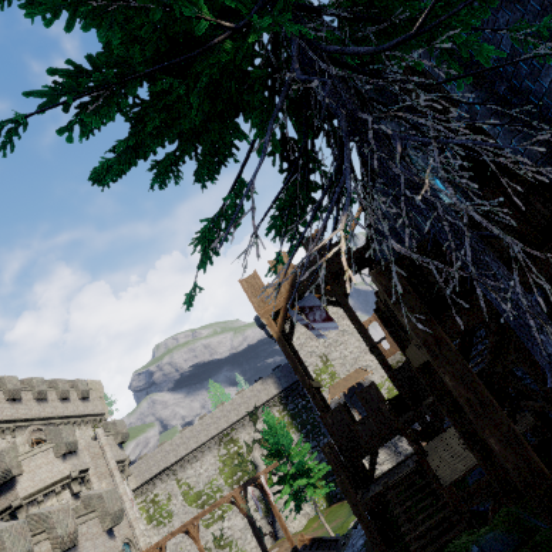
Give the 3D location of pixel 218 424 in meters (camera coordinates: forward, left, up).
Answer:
(60.31, 6.96, -18.17)

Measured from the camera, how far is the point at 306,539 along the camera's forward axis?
33854mm

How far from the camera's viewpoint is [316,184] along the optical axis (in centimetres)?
503

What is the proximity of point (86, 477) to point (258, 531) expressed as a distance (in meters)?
13.0

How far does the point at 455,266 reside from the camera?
3336 millimetres

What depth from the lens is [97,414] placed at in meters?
46.6

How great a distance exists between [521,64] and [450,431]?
16092mm

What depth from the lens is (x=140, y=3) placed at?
104 inches

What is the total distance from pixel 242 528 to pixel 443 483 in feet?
169

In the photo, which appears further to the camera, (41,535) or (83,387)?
(83,387)

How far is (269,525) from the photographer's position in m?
56.9

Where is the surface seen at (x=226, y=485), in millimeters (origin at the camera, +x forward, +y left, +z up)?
(58900, 5649, -24841)

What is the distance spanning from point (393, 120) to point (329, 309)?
54400 millimetres

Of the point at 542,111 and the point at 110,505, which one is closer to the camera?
the point at 542,111

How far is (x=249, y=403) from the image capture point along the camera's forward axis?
6006 centimetres

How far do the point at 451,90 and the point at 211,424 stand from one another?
58.6 m

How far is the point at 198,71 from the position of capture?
4629 millimetres

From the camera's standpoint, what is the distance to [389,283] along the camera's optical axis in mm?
6284

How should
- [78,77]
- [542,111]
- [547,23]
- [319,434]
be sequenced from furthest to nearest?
[319,434] → [542,111] → [547,23] → [78,77]

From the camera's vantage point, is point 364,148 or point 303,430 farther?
point 303,430

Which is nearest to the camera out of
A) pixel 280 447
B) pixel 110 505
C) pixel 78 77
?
pixel 78 77

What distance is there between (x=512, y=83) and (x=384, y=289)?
3.62 m

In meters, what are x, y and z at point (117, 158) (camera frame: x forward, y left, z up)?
(4.74, 1.64, 1.25)
